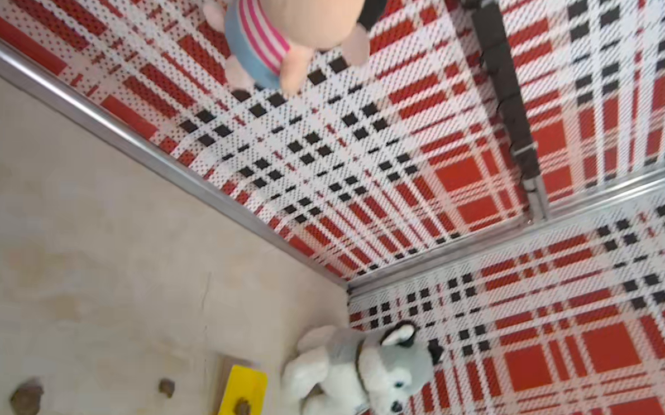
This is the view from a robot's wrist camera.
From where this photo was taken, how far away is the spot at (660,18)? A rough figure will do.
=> Estimated at 0.42m.
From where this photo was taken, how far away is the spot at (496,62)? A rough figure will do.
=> Estimated at 0.43m.
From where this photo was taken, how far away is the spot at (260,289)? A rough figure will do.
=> Estimated at 0.63m.
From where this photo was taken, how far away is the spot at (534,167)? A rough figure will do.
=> Estimated at 0.57m.
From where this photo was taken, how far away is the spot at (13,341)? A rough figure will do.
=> Estimated at 0.35m.
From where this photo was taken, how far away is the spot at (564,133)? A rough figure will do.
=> Estimated at 0.56m.
